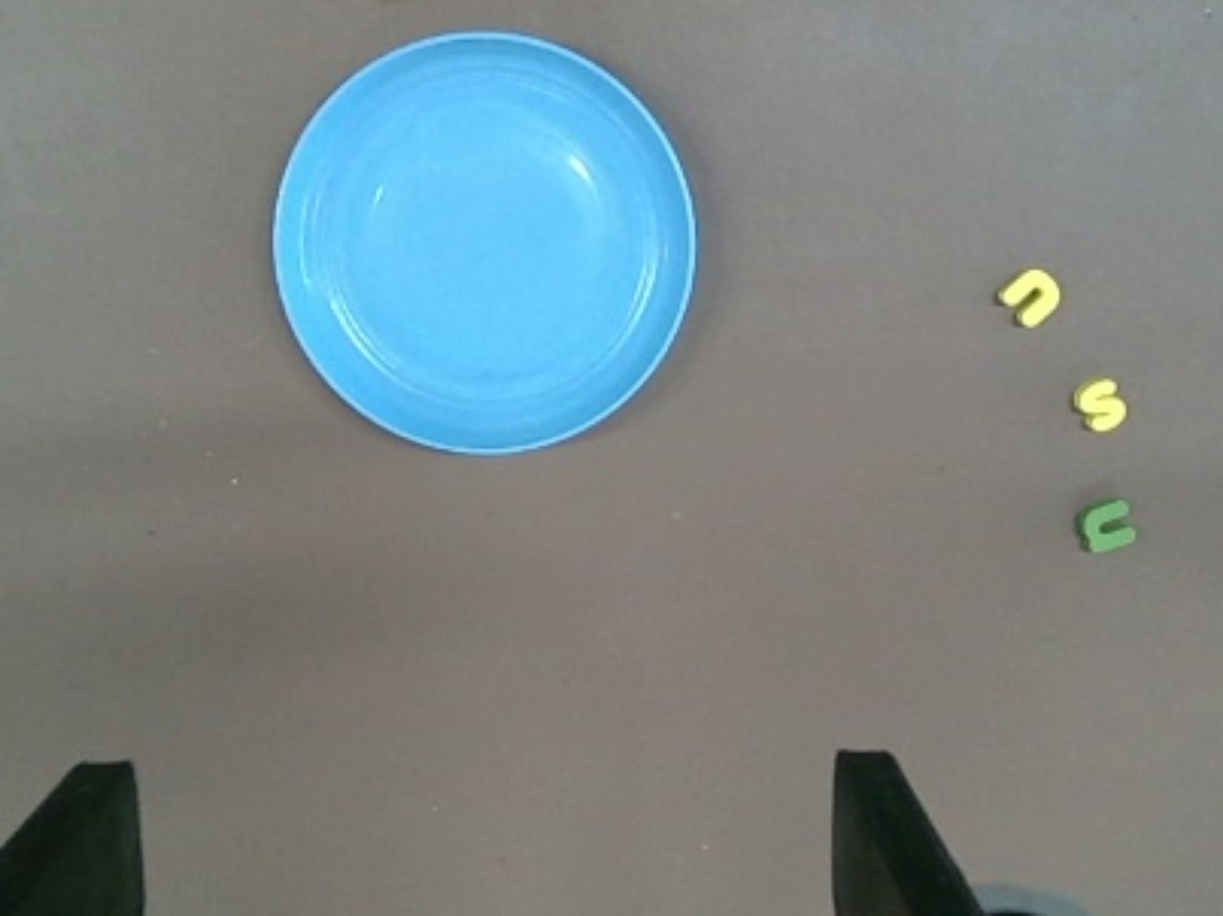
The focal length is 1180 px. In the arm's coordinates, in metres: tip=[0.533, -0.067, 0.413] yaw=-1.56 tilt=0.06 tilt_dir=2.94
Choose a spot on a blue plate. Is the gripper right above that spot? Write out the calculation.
Blue plate: at (490, 244)
Spot straight below the gripper: (558, 343)
Error right in the image: about -0.031 m
Error up in the image: about 0.049 m
Image right, in the arm's axes = (cos(yaw), sin(yaw)) = (cos(-1.56), sin(-1.56)) = (0.011, -1.000)
Image up, in the arm's axes = (-sin(yaw), cos(yaw)) = (1.000, 0.011)
Move = error right * image right + error up * image up = -0.031 * (0.011, -1.000) + 0.049 * (1.000, 0.011) = (0.049, 0.032) m
Target = tip + move = (0.533, -0.067) + (0.049, 0.032) = (0.582, -0.035) m
Length of the move = sqrt(0.049^2 + 0.032^2) = 0.059 m
Lined up (within 0.02 m)? 0.059 >= 0.02, so no
